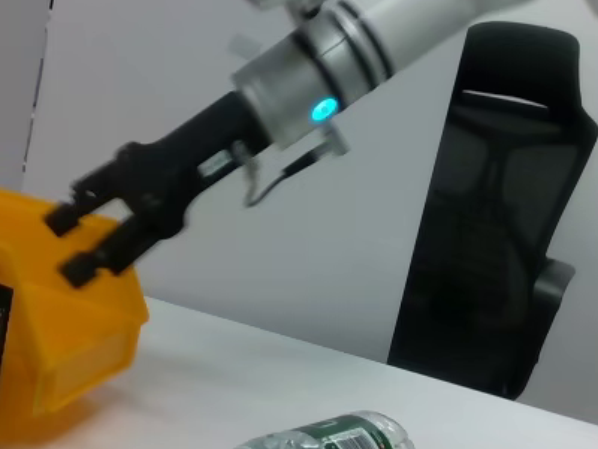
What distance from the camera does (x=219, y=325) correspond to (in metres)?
0.85

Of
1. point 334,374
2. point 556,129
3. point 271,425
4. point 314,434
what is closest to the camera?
point 314,434

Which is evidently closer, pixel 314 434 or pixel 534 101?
pixel 314 434

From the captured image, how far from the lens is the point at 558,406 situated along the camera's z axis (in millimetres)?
2496

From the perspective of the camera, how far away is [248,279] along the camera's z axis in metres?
0.91

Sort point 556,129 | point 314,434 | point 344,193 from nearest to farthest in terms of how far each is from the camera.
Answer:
1. point 314,434
2. point 344,193
3. point 556,129

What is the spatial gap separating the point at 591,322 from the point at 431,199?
0.54m

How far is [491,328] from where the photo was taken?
2323 millimetres

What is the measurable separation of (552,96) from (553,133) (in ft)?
0.30

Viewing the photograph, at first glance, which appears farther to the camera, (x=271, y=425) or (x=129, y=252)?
(x=271, y=425)

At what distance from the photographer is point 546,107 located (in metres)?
2.29

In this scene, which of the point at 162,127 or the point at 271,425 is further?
the point at 162,127

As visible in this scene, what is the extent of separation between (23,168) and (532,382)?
1.88 m

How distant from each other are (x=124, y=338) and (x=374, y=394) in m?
0.25

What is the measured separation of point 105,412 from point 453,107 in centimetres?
186.6

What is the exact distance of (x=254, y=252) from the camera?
0.90m

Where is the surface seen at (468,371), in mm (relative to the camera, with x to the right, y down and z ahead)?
(406, 354, 2221)

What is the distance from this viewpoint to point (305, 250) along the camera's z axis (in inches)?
35.29

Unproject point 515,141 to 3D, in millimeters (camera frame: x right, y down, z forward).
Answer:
(538, -208, 2314)

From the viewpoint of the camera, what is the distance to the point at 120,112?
893 millimetres

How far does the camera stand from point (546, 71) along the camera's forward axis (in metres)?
2.28

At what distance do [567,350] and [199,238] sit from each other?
1.79m

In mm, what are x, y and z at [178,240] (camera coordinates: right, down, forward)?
(-121, 16, 908)
